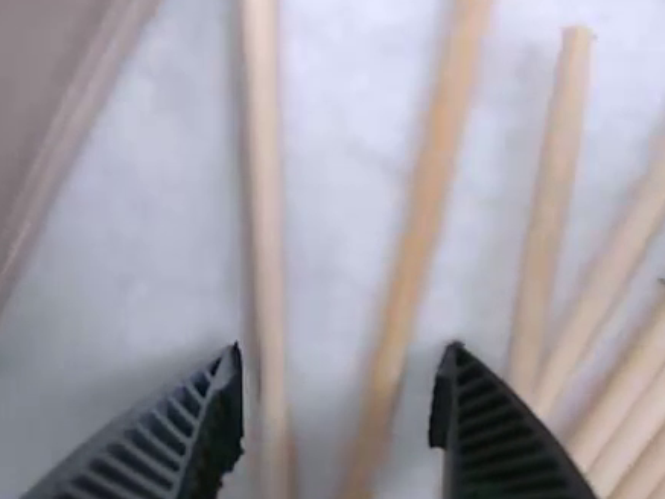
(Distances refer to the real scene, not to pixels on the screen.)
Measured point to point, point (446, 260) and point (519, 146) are 21 mm apart.
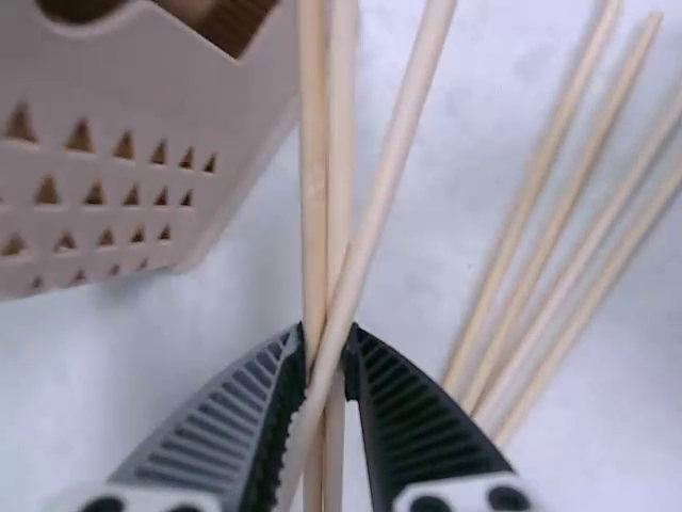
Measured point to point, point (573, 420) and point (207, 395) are 145 mm apart.
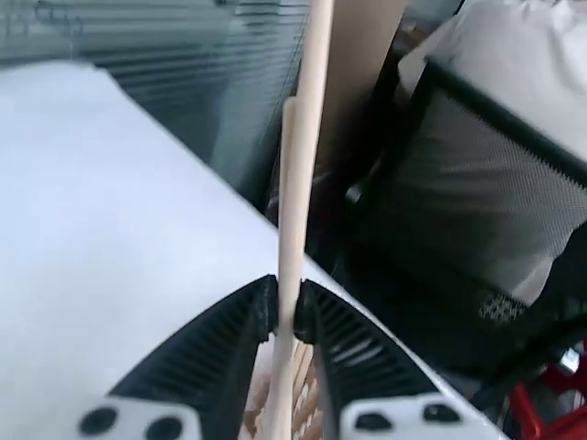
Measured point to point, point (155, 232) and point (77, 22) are 406 mm apart.
